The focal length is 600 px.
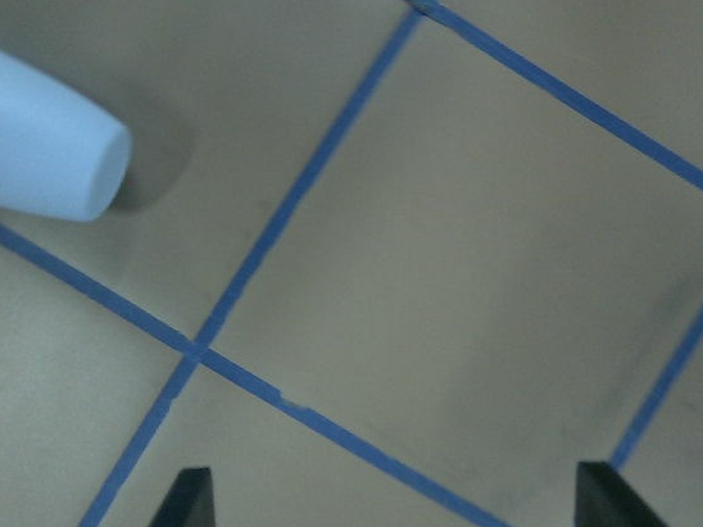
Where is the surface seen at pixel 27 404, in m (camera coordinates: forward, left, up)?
(0.335, 0.183, -0.080)

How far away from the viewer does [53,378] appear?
33.5 cm

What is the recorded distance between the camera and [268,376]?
34.0 cm

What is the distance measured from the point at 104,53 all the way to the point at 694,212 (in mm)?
352

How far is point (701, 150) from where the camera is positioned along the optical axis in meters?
0.350

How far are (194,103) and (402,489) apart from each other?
251 mm

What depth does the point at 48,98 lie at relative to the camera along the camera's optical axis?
280 mm

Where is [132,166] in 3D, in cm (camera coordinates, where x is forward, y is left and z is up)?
(33.7, 12.4, 5.5)

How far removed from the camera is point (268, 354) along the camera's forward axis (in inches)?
13.38

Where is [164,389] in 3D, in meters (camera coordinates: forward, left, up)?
(0.337, 0.106, -0.071)

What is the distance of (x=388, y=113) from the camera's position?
1.123 feet

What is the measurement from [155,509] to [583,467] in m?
0.273

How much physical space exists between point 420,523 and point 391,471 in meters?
0.035

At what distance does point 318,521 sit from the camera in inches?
13.44

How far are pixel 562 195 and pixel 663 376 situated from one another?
12.1 cm

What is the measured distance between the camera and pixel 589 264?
0.347m

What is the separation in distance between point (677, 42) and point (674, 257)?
0.125 meters

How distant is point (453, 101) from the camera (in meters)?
0.344
